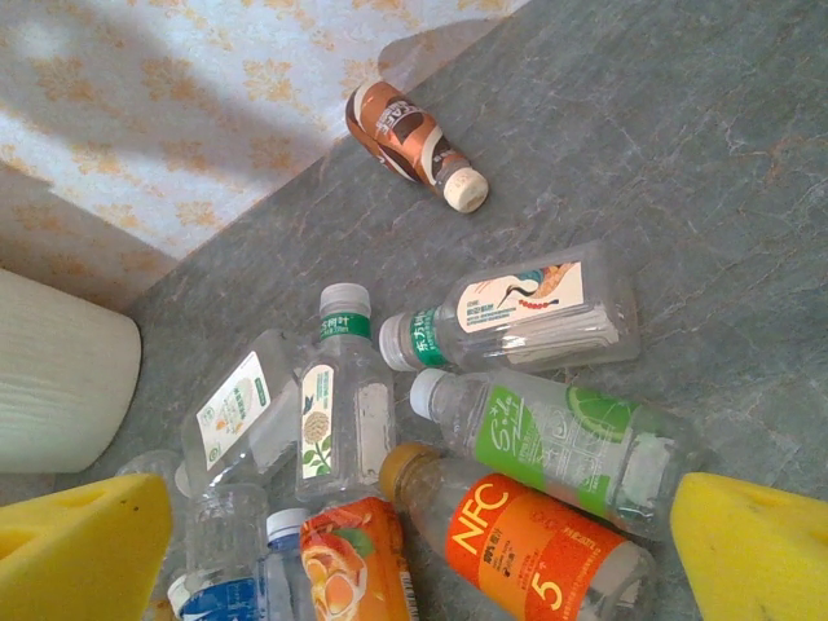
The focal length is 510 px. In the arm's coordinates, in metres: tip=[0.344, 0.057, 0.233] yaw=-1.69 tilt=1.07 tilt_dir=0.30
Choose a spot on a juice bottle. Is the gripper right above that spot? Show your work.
Juice bottle: at (541, 559)
Going straight down, the gripper lands at: (660, 533)
Gap right in the image ≈ -0.050 m
Gap up in the image ≈ -0.010 m
Image right, in the arm's axes = (cos(yaw), sin(yaw)) = (cos(-1.69), sin(-1.69)) = (-0.119, -0.993)
Image up, in the arm's axes = (-sin(yaw), cos(yaw)) = (0.993, -0.119)
Move = gap right · image right + gap up · image up = -0.050 · (-0.119, -0.993) + (-0.010) · (0.993, -0.119) = (-0.004, 0.051) m
New position = tip + move = (0.344, 0.057) + (-0.004, 0.051) = (0.340, 0.108) m
Distance to move = √((-0.004)² + 0.051²) = 0.051 m
Lined up (within 0.02 m)? 0.051 ≥ 0.02, so no
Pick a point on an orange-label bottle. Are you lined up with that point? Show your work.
Orange-label bottle: at (519, 544)
Going straight down, the gripper lands at: (660, 533)
Gap right in the image ≈ -0.060 m
Gap up in the image ≈ -0.003 m
Image right, in the arm's axes = (cos(yaw), sin(yaw)) = (cos(-1.69), sin(-1.69)) = (-0.119, -0.993)
Image up, in the arm's axes = (-sin(yaw), cos(yaw)) = (0.993, -0.119)
Move = gap right · image right + gap up · image up = -0.060 · (-0.119, -0.993) + (-0.003) · (0.993, -0.119) = (0.004, 0.060) m
New position = tip + move = (0.344, 0.057) + (0.004, 0.060) = (0.348, 0.117) m
Distance to move = √(0.004² + 0.060²) = 0.060 m
Lined up (within 0.02 m)? 0.060 ≥ 0.02, so no
